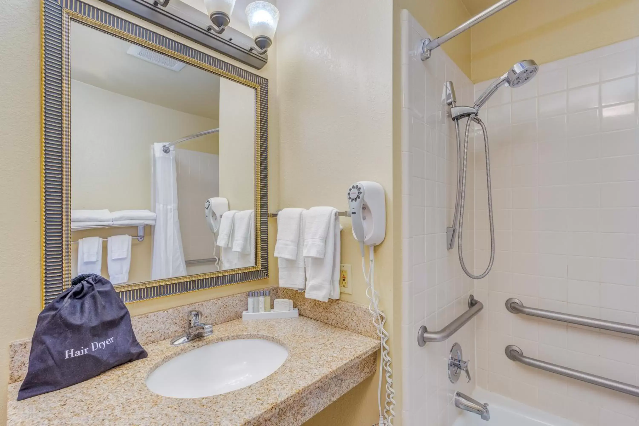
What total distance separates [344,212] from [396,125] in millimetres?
391

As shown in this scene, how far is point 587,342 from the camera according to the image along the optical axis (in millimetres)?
1387

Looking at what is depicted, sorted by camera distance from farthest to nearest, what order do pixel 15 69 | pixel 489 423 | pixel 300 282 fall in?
pixel 489 423
pixel 300 282
pixel 15 69

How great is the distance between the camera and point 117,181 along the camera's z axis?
1.03m

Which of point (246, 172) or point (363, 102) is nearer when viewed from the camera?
point (363, 102)

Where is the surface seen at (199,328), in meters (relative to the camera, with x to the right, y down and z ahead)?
(-0.46, 0.45, 1.13)

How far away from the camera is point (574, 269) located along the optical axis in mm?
1414

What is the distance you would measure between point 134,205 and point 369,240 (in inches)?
34.6

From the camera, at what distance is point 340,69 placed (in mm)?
1265

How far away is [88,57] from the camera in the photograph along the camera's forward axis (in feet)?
3.23

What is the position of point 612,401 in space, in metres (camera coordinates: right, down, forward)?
(1.33, 0.86, 1.33)

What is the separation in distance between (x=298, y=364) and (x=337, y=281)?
0.38m

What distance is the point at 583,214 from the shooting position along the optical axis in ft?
4.54

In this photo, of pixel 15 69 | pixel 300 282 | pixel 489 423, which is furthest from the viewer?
pixel 489 423

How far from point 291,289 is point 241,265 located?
274mm

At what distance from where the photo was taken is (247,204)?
4.66ft

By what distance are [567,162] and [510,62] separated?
62cm

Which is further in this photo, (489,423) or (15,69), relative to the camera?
(489,423)

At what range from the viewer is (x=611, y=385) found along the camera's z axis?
1.27 m

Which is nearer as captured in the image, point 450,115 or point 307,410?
point 307,410

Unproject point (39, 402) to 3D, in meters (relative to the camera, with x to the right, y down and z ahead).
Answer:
(-0.70, 0.47, 0.73)

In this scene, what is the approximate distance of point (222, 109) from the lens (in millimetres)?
1335

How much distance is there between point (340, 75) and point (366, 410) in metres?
1.40
